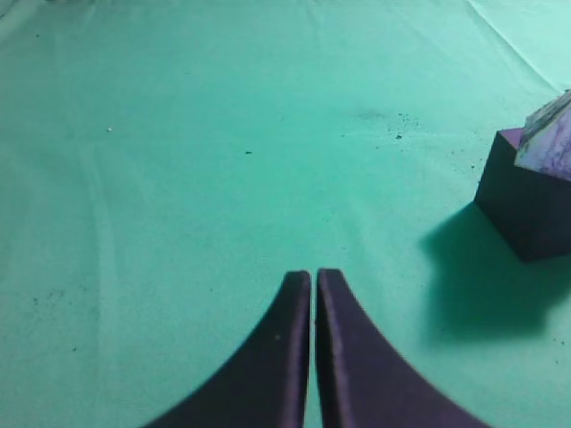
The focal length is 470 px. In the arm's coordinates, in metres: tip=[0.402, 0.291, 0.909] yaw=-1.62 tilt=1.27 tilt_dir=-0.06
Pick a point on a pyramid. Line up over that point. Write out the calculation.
Pyramid: at (568, 135)
Spot straight below the gripper: below the picture
Offset right in the picture ≈ 0.139 m
Offset up in the picture ≈ 0.143 m
Picture right, in the arm's axes = (cos(yaw), sin(yaw)) = (cos(-1.62), sin(-1.62)) = (-0.049, -0.999)
Picture up, in the arm's axes = (-sin(yaw), cos(yaw)) = (0.999, -0.049)
Move = offset right · picture right + offset up · picture up = 0.139 · (-0.049, -0.999) + 0.143 · (0.999, -0.049) = (0.136, -0.146) m
Target = tip + move = (0.402, 0.291) + (0.136, -0.146) = (0.538, 0.145) m
Length of the move = √(0.136² + (-0.146)²) = 0.200 m
Lined up to begin with (within 0.02 m)? 0.200 ≥ 0.02, so no
